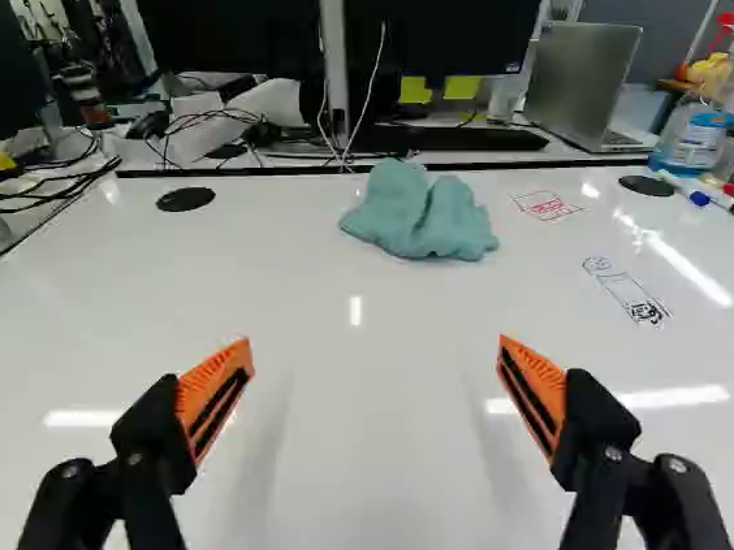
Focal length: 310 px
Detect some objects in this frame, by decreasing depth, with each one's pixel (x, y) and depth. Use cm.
yellow sticky note: [465, 87], 73.4 cm
black keyboard: [611, 138], 71.9 cm
yellow sticky note: [413, 89], 71.2 cm
black keyboard: [383, 139], 68.1 cm
silver laptop: [579, 72], 67.2 cm
whiteboard marker: [686, 189], 53.8 cm
teal cloth: [400, 213], 43.0 cm

